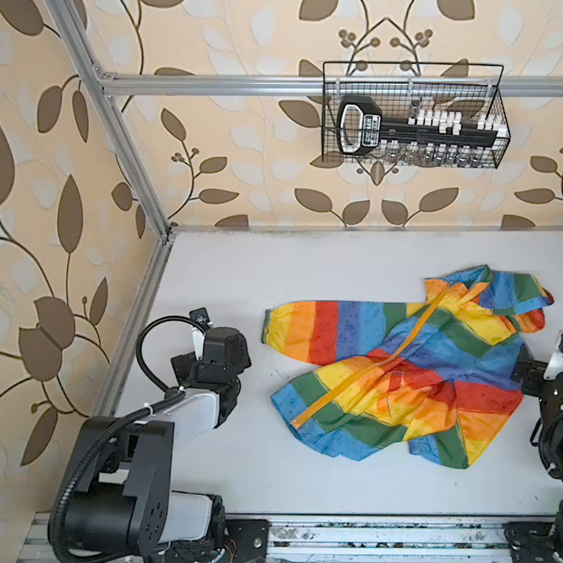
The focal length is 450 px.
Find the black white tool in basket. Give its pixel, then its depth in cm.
(362, 128), 84.9 cm
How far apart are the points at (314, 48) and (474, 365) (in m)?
0.713
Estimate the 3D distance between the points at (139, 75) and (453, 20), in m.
0.644
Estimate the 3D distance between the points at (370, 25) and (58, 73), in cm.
61.0
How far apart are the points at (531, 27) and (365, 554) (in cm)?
100.0
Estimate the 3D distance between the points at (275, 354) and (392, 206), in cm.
51.3
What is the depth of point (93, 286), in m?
0.969
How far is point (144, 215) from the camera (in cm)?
119.4
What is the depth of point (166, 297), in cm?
110.5
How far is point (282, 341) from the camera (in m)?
0.992
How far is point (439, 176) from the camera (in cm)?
113.0
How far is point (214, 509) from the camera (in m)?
0.669
